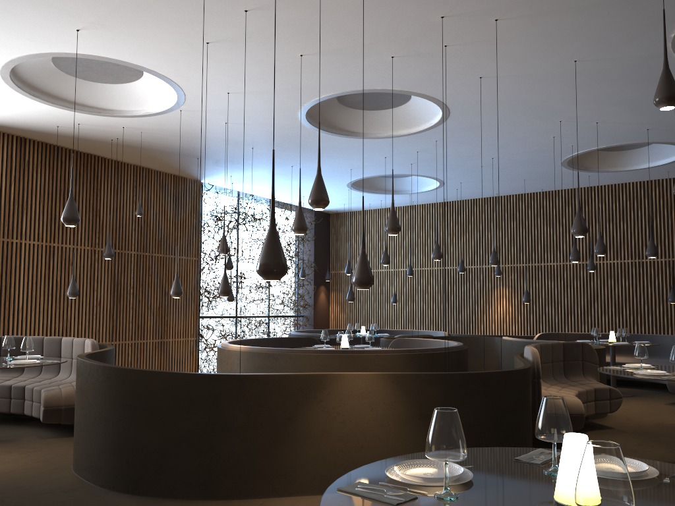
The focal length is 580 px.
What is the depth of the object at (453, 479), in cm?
223.1
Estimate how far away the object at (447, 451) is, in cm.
201.0
